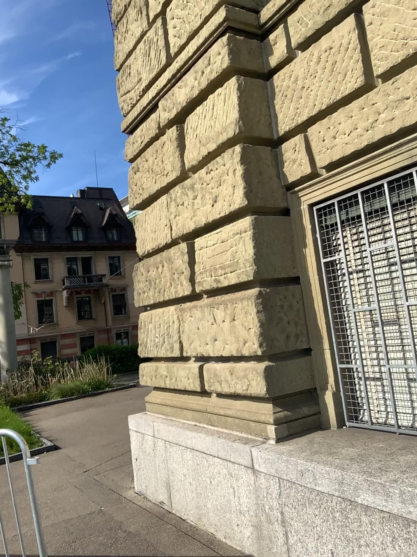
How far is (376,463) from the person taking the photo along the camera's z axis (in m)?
2.30

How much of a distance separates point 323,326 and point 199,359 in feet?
3.36

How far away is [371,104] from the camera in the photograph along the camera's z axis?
105 inches

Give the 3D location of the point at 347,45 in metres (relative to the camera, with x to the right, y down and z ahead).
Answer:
(0.84, -1.36, 2.79)

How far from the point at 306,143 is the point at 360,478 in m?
2.06

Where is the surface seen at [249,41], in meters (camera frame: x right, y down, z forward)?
(0.30, -1.66, 3.35)

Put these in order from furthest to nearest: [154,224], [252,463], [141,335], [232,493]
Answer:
[141,335]
[154,224]
[232,493]
[252,463]

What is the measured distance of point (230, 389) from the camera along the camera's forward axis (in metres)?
3.34

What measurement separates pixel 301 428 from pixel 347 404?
36cm

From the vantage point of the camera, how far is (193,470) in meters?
3.58

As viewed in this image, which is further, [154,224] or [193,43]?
[154,224]

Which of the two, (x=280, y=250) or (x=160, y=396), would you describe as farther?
(x=160, y=396)

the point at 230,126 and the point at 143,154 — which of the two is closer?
the point at 230,126

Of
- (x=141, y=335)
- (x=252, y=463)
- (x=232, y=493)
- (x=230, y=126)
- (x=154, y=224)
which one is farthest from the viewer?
(x=141, y=335)

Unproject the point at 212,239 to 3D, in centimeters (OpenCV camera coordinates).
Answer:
(4, -25, 354)

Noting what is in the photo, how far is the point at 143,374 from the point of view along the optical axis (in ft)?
15.1

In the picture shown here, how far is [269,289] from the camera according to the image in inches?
125

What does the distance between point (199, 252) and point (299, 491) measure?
6.07ft

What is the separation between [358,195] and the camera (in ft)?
9.61

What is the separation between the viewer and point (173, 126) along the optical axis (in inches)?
156

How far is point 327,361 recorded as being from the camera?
10.5 ft

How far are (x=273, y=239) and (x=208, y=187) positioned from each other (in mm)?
685

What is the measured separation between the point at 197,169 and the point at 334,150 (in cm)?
114
